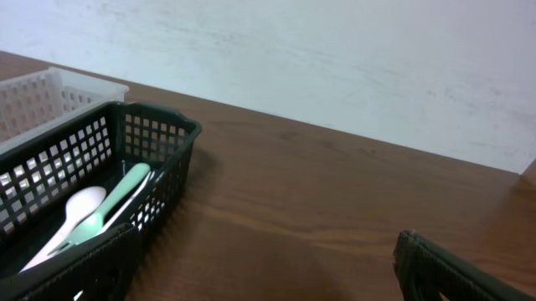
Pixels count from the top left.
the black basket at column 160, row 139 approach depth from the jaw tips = 25.3 cm
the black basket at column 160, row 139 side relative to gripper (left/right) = left
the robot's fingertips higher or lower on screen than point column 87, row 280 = higher
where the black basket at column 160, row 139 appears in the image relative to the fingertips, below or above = above
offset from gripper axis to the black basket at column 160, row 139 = 13.8 cm left; 6.3 cm down
